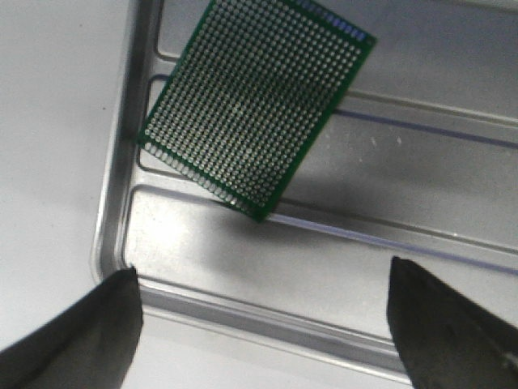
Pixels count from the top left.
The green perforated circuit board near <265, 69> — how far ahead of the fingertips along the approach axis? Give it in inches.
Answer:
Still 2.3 inches.
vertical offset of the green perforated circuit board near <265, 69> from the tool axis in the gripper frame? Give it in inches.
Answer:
The gripper's vertical error to the green perforated circuit board near <265, 69>, expressed in its own frame, is 2.3 inches up.
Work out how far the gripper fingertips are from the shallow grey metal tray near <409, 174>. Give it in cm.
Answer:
The shallow grey metal tray near <409, 174> is 7.3 centimetres away.
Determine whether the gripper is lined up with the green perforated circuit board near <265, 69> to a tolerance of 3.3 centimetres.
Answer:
no
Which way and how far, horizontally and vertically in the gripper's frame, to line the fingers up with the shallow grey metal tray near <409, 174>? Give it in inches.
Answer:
Aligning the claw with the shallow grey metal tray near <409, 174> in the gripper's own frame takes 2.1 inches right and 0.9 inches up.
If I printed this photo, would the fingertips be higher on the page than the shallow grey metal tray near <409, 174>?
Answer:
No.
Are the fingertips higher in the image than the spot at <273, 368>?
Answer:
Yes.
